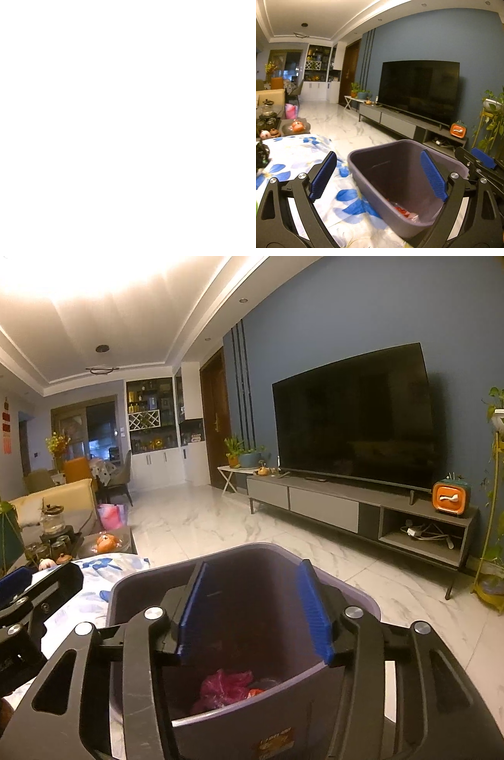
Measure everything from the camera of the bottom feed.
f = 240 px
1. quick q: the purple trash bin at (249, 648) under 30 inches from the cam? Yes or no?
Yes.
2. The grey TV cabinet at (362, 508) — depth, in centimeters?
About 122.5 centimeters.
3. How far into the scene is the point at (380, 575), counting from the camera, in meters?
Roughly 1.136 meters from the viewpoint.
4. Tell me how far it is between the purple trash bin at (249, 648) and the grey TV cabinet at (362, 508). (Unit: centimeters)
109.0 centimeters
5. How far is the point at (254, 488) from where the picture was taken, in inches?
About 90.3 inches from the camera.
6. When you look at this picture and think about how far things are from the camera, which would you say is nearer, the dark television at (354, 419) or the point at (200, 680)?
Looks like the point at (200, 680).
